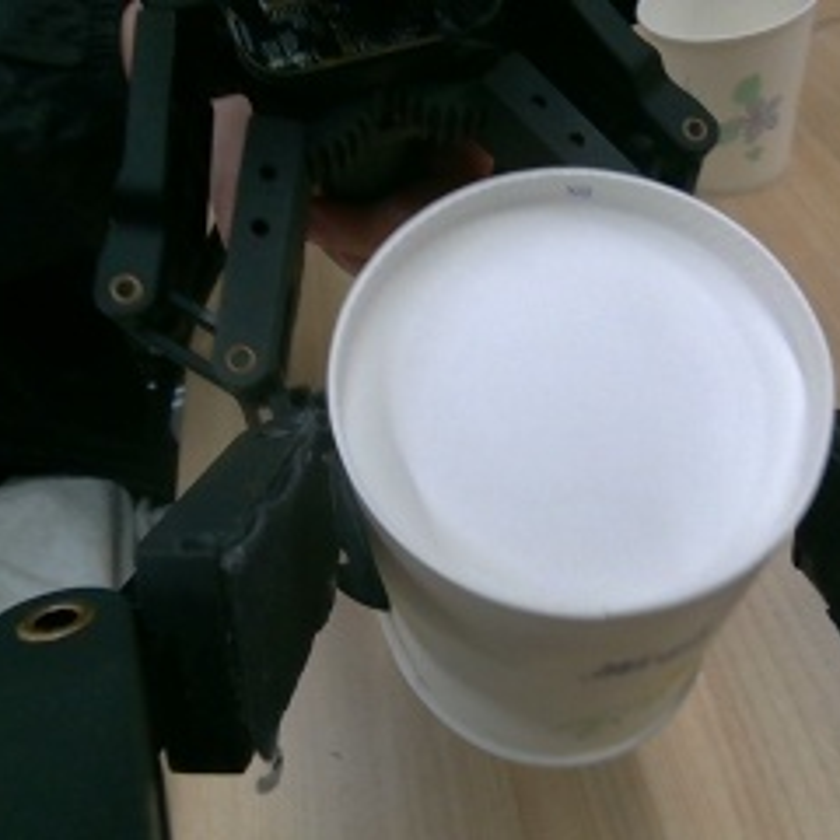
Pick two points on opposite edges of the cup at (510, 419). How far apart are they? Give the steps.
Real size ≈ 5.3 cm
Opposite edges: (343, 305), (747, 582)
Apparent size = √((747 − 343)² + (582 − 305)²) = 490 px
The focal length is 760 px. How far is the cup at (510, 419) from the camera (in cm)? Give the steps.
Distance = focal length × real size ÷ apparent size = 760 × 5.3 ÷ 490 = 8.2 cm
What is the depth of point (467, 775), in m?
0.227
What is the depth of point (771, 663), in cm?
22.4
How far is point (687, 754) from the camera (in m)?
0.215
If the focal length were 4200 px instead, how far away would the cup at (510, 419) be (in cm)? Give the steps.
Distance = focal length × real size ÷ apparent size = 4200 × 5.3 ÷ 490 = 45.4 cm
